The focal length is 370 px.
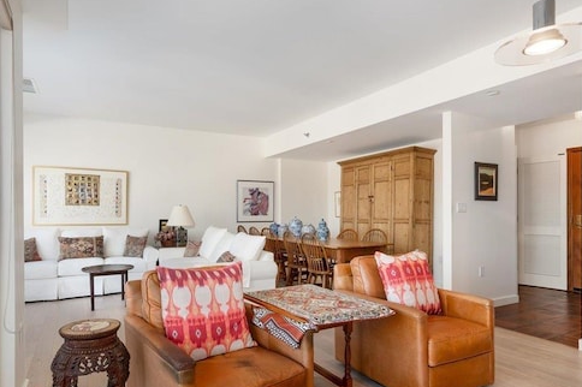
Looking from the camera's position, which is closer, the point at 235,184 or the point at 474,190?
the point at 474,190

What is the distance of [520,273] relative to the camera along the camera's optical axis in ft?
21.0

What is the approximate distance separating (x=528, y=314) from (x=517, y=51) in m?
3.47

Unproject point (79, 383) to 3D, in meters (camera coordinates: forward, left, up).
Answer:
(2.34, 1.42, -1.28)

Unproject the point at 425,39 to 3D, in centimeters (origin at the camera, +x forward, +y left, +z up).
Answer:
(326, -111, 129)

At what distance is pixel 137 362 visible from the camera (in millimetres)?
1767

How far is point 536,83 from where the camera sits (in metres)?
3.35

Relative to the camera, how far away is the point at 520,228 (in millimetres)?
6425

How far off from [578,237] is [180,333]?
626 cm

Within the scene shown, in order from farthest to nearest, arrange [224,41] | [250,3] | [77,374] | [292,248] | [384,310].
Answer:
[292,248]
[224,41]
[250,3]
[384,310]
[77,374]

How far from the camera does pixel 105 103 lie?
490 cm

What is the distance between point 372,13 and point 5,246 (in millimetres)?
2835

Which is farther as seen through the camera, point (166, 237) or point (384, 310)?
point (166, 237)

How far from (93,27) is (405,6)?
239 centimetres

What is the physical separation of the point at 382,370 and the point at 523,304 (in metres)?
3.46

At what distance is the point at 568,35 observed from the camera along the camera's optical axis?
1926 millimetres

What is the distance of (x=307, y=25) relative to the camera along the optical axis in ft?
9.83

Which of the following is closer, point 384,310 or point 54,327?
point 384,310

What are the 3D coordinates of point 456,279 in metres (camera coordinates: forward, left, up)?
(4.17, -1.79, -0.95)

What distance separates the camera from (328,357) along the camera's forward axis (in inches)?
114

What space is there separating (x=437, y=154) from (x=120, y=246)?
4.95 m

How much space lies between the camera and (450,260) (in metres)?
4.11

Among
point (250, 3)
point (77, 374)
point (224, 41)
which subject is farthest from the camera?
point (224, 41)
